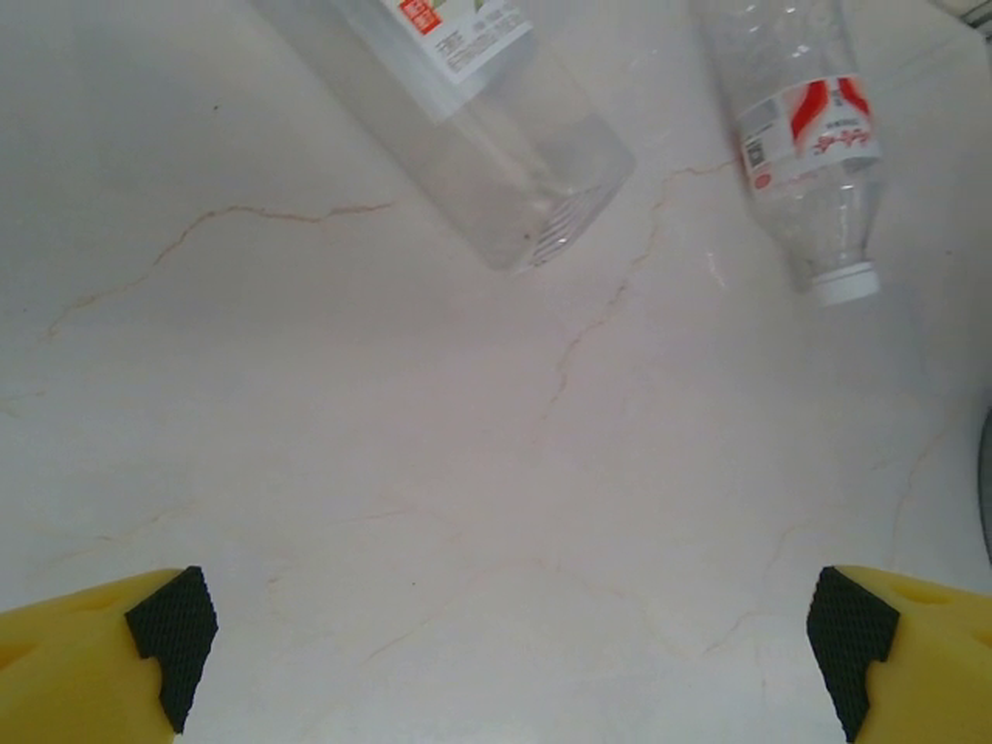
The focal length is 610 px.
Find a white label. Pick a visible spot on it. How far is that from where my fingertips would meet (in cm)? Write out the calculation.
Where the fingertips would meet: at (507, 597), depth ≈ 9.4 cm
White label: at (817, 124), depth ≈ 31.9 cm
Ahead = object depth - fingertip depth = 31.9 - 9.4 = 22.5 cm
Right of the fingertips ≈ 16.8 cm
Down from the fingertips ≈ -16.5 cm
Straight-line distance = √(ahead² + right² + down²) = √(22.5² + 16.8² + (-16.5)²) = 32.6 cm
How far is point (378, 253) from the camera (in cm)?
24.2
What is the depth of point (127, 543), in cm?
18.5
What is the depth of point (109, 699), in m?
0.072
